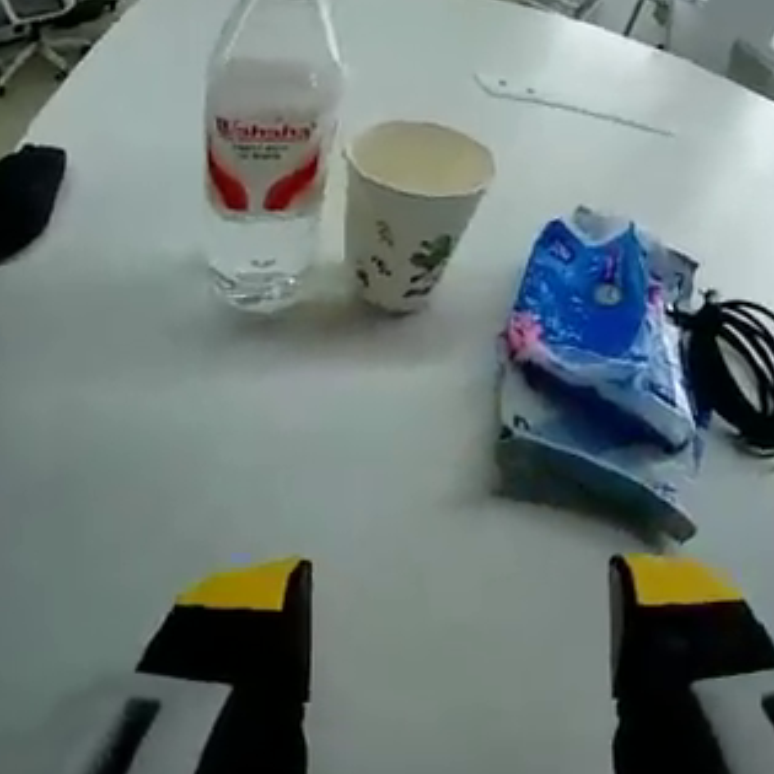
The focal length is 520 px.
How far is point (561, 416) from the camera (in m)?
0.233
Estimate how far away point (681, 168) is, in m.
0.547
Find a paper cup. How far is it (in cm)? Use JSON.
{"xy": [411, 217], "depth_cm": 21.5}
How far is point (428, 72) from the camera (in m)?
0.519
